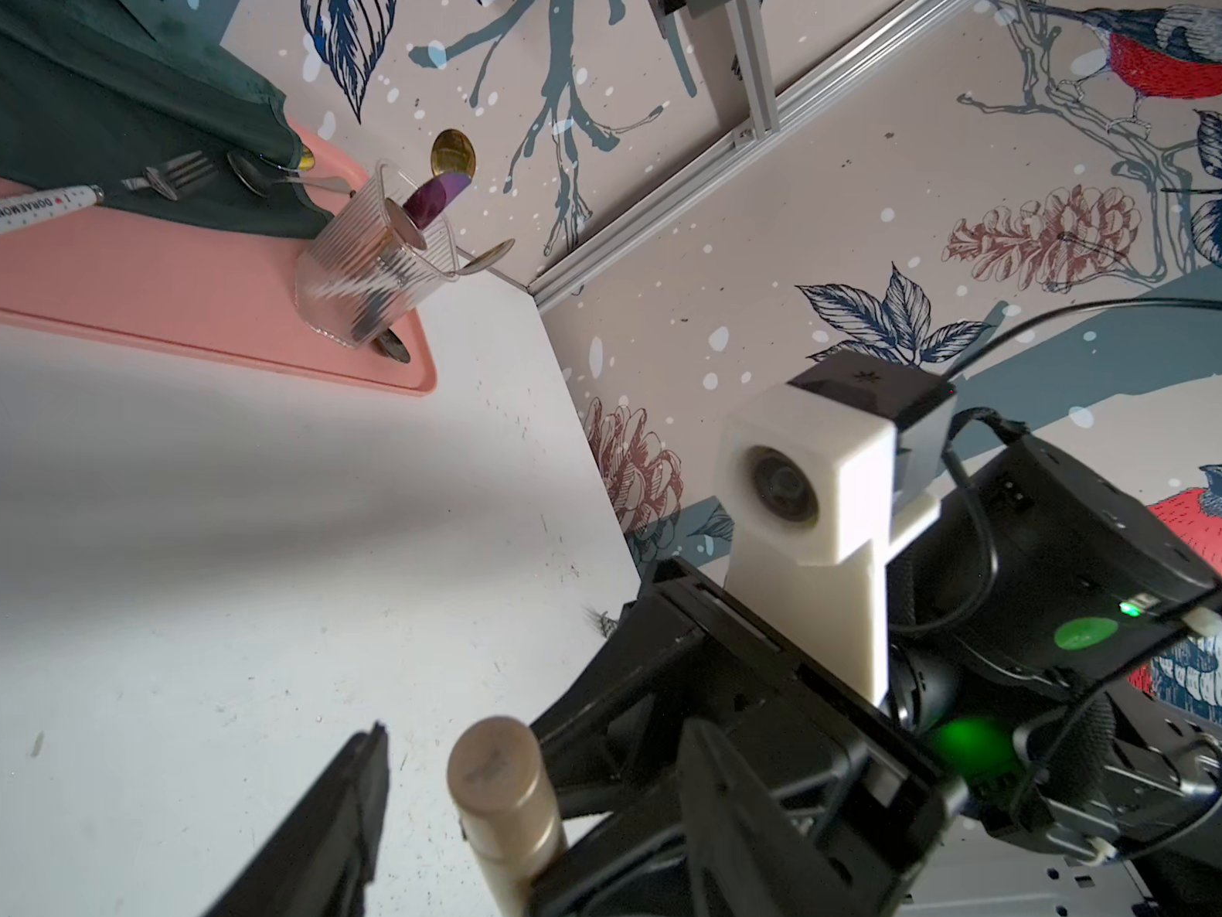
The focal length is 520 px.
width of the beige tube in scene (m): 0.019
the beige tube actual length (m): 0.033
